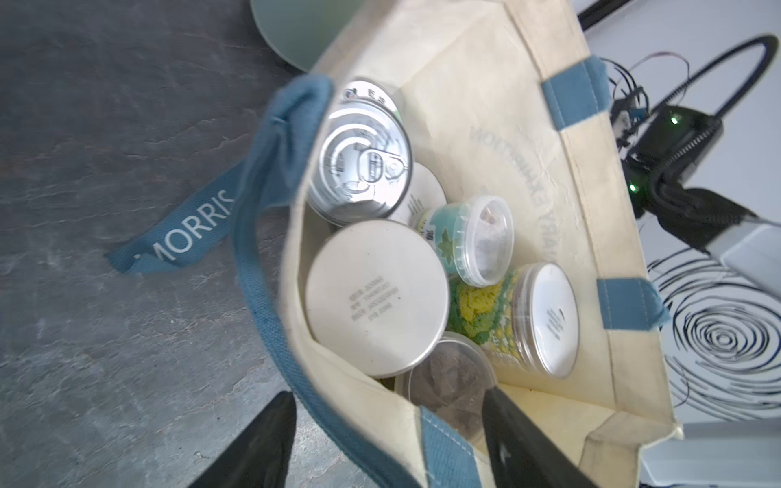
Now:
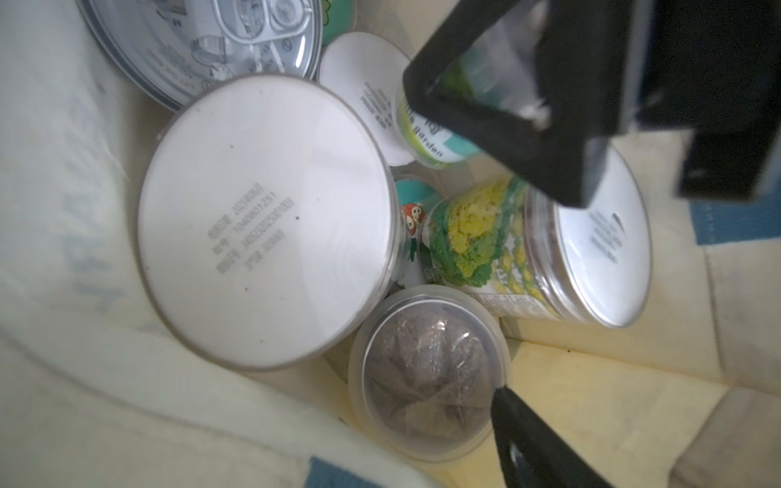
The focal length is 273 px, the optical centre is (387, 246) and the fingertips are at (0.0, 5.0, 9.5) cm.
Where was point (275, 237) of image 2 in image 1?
[386, 306]
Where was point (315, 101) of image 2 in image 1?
[414, 239]
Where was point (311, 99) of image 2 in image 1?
[412, 237]
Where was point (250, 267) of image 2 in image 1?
[370, 320]
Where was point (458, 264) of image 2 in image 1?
[465, 327]
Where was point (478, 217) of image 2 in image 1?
[482, 300]
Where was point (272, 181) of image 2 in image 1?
[388, 276]
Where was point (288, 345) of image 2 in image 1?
[388, 364]
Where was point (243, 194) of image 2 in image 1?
[371, 280]
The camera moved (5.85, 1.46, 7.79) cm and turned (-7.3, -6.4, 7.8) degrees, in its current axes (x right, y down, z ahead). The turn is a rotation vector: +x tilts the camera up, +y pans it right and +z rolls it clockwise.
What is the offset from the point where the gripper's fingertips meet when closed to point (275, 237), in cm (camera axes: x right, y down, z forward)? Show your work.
In image 1: (386, 306)
Lens distortion: small
With the camera's turn undone = (386, 306) rotated by (7.3, 6.4, -7.8) degrees = (422, 268)
Parallax in x = 422 − 275 = 147 px
Pixels from centre = 422 − 387 = 35 px
Depth = (focal length × move right − pixels from centre × move ahead) ÷ parallax = (273 × 5.85 − 35 × 7.79) ÷ 147 = (1597.05 − 272.65) ÷ 147 = 1324.4 ÷ 147 = 9.0 cm
Right of the camera = (x − centre x) × depth ÷ focal length = (275 − 387) × 9.0 ÷ 273 = -3.7 cm
Down from the camera = (y − centre y) × depth ÷ focal length = (237 − 246) × 9.0 ÷ 273 = -0.3 cm
From the fingertips = (right, down, depth) − fingertips = (-3.7, -0.3, 9.0) − (0.0, 5.0, 9.5) = (-3.7, -5.3, -0.5) cm
Is that point where the fingertips would close? no
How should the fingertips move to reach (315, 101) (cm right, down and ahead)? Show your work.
In image 1: (414, 239)
Lens distortion: small
With the camera's turn undone = (414, 239) rotated by (7.3, 6.4, -7.8) degrees = (442, 198)
Parallax in x = 442 − 315 = 127 px
Pixels from centre = 442 − 387 = 55 px
Depth = (focal length × move right − pixels from centre × move ahead) ÷ parallax = (273 × 5.85 − 55 × 7.79) ÷ 127 = (1597.05 − 428.45) ÷ 127 = 1168.6 ÷ 127 = 9.2 cm
Right of the camera ≈ -2.5 cm
Down from the camera ≈ -4.6 cm
From the fingertips = (right, down, depth) − fingertips = (-2.5, -4.6, 9.2) − (0.0, 5.0, 9.5) = (-2.5, -9.6, -0.3) cm
Is that point where the fingertips would close? no
